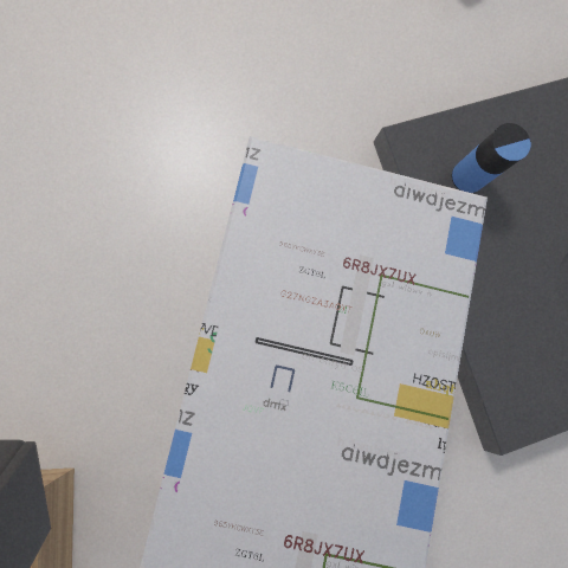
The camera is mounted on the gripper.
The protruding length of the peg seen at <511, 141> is 3.6 centimeters.
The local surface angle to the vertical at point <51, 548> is 0°.
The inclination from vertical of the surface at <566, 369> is 90°.
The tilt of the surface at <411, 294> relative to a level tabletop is 0°.
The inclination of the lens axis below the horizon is 79°.
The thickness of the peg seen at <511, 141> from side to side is 1.4 centimeters.
